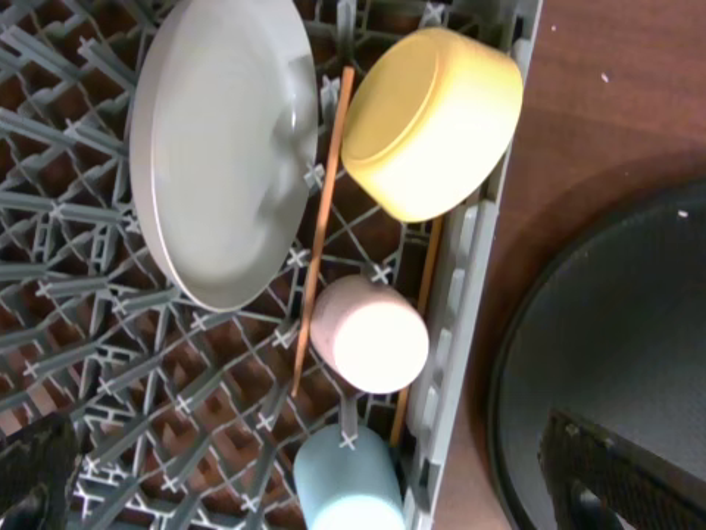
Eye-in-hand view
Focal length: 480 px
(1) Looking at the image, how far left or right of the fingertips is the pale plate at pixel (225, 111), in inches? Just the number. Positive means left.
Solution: 2.0
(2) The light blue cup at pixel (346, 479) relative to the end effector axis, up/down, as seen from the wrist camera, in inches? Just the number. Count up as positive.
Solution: -7.0
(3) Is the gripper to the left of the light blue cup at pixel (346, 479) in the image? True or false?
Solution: true
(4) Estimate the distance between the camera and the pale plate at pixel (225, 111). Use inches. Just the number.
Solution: 11.2
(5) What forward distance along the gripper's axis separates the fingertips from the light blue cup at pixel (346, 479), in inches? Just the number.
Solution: 5.5
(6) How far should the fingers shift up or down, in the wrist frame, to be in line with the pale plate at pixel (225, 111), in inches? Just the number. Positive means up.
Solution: 1.2
